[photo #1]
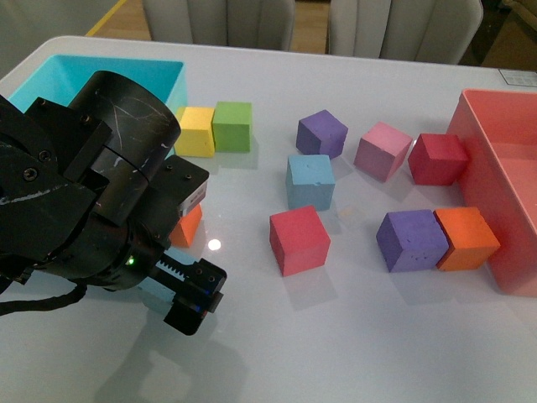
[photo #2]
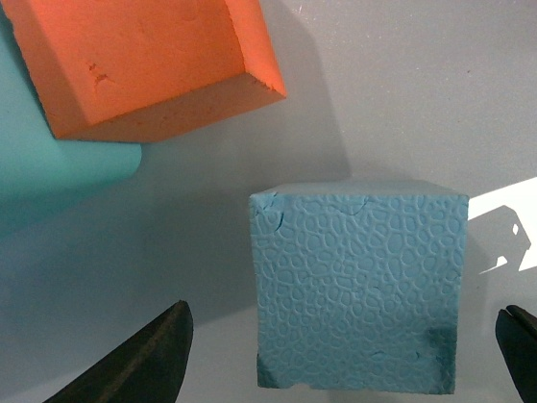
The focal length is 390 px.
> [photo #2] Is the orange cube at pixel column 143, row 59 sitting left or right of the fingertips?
Left.
